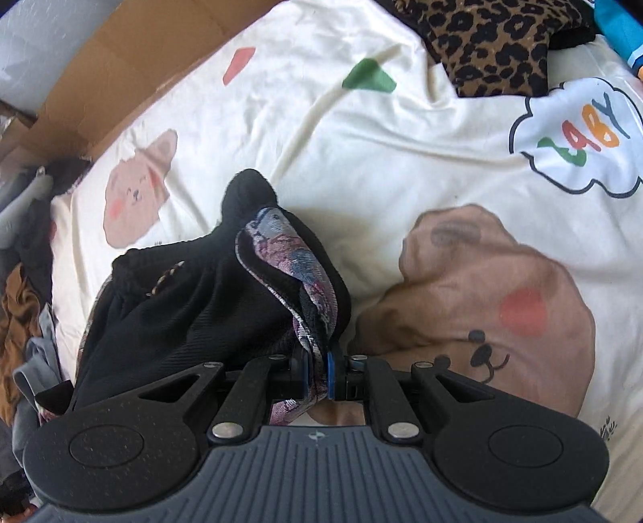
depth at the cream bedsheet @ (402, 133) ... 223 millimeters.
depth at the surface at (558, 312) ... 149 millimeters.
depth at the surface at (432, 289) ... 189 millimeters.
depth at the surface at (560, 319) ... 147 millimeters.
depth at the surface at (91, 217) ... 444 millimeters.
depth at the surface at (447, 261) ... 188 millimeters.
